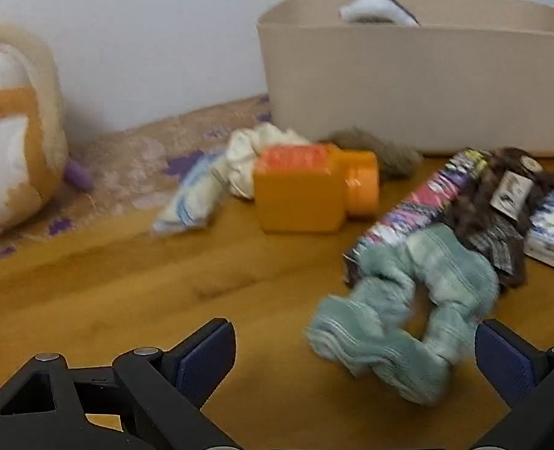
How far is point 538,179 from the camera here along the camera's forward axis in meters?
0.26

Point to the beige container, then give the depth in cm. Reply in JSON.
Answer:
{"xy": [427, 92], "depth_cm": 32.4}

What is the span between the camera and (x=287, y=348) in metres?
0.23

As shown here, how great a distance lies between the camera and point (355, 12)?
0.30 metres

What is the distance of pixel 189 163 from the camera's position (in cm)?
41.5

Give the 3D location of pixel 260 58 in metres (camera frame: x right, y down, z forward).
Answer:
(-0.025, -0.201, 0.527)

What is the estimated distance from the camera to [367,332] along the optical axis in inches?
7.17

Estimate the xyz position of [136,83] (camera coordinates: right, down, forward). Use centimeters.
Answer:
(-16.8, -16.2, 49.7)

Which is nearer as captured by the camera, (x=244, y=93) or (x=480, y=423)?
(x=480, y=423)

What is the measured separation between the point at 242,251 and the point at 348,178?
0.277ft

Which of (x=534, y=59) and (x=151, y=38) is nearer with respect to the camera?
(x=534, y=59)

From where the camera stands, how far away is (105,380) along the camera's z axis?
0.09m

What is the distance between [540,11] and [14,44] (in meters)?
0.53

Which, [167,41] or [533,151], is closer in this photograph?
[533,151]

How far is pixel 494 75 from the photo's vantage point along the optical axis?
0.991 ft

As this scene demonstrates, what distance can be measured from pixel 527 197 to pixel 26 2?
0.52 m

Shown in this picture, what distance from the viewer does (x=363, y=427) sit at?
0.18m

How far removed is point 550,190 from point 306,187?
16.7 centimetres
